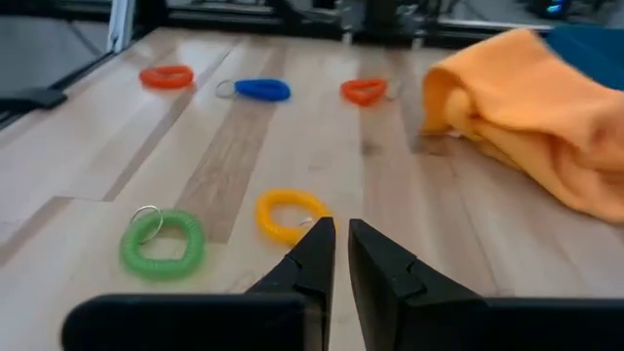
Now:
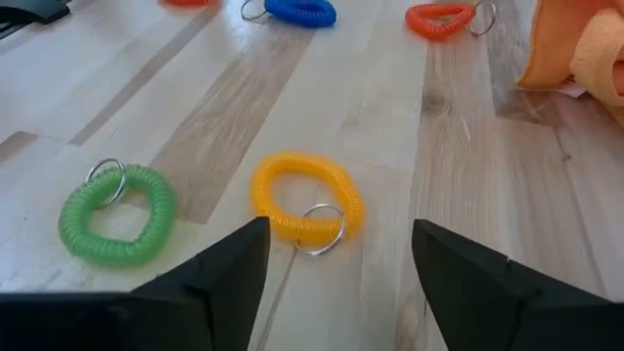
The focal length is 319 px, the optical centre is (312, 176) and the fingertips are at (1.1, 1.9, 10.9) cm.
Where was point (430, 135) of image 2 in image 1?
[369, 169]
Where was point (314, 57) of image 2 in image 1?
[279, 122]
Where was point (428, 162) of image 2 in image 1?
[371, 187]
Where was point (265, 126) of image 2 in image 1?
[254, 174]
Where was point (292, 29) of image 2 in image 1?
[257, 103]
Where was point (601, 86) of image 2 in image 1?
[465, 130]
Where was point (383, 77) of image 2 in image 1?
[331, 133]
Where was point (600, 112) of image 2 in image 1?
[471, 145]
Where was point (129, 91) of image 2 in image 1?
[140, 157]
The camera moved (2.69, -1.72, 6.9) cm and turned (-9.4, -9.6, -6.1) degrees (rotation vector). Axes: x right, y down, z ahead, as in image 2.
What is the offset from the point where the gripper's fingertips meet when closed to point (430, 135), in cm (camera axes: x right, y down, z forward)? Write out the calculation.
Match in image 1: (369, 169)
Lens distortion: small
Corrected for the turn = (369, 169) rotated by (9.4, 9.6, 6.1) degrees = (431, 124)
Shift in y = 124 - 135 = -11 px
Pixels from centre = 124 - 176 = -52 px
Depth = (focal length · move down - pixels from centre · move ahead) / shift = (319 · (-1.72) - (-52) · 6.9) / (-11) = (-548.68 - (-358.8)) / (-11) = -189.88 / (-11) = 17.3 cm
Right of the camera = (x - centre x) · depth / focal length = (430 - 312) · 17.3 / 319 = 6.4 cm
Down from the camera = (y - centre y) · depth / focal length = (135 - 176) · 17.3 / 319 = -2.2 cm
Offset = (right, down, depth) - fingertips = (6.4, -2.2, 17.3) - (1.1, 1.9, 10.9) = (5.3, -4.1, 6.4) cm
Is that point where the fingertips would close? no
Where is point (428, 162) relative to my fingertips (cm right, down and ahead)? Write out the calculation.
Match in image 1: (371, 187)
Lens distortion: small
Corrected for the turn = (371, 187) rotated by (9.4, 9.6, 6.1) degrees = (430, 143)
Shift in y = 143 - 162 = -19 px
Pixels from centre = 143 - 176 = -33 px
Depth = (focal length · move down - pixels from centre · move ahead) / shift = (319 · (-1.72) - (-33) · 6.9) / (-19) = (-548.68 - (-227.7)) / (-19) = -320.98 / (-19) = 16.9 cm
Right of the camera = (x - centre x) · depth / focal length = (428 - 312) · 16.9 / 319 = 6.1 cm
Down from the camera = (y - centre y) · depth / focal length = (162 - 176) · 16.9 / 319 = -0.7 cm
Offset = (right, down, depth) - fingertips = (6.1, -0.7, 16.9) - (1.1, 1.9, 10.9) = (5.0, -2.6, 6.0) cm
Is that point where the fingertips would close? no
